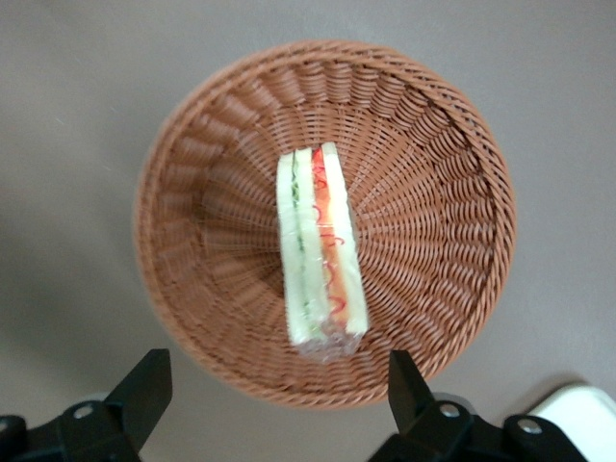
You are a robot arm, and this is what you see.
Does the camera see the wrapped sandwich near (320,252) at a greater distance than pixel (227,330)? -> no
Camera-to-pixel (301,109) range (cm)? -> 30.4
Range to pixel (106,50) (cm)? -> 30.3
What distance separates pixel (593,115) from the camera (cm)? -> 32.2
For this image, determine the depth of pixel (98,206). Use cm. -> 33.3
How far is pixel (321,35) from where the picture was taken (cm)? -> 30.4
